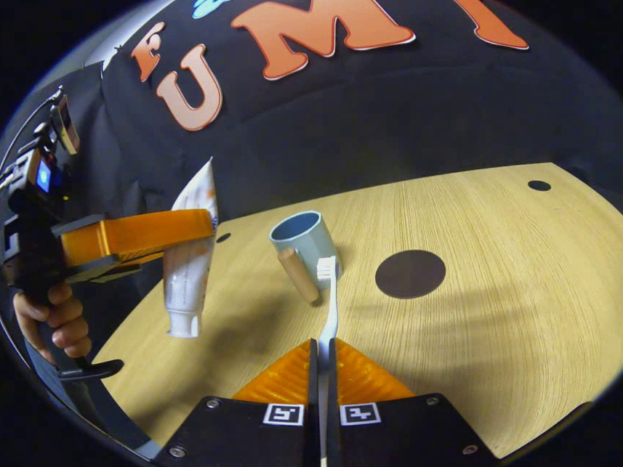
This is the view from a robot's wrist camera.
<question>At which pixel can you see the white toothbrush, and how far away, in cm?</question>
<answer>[328, 331], 14.6 centimetres</answer>
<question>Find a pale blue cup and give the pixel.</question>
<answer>[306, 242]</answer>
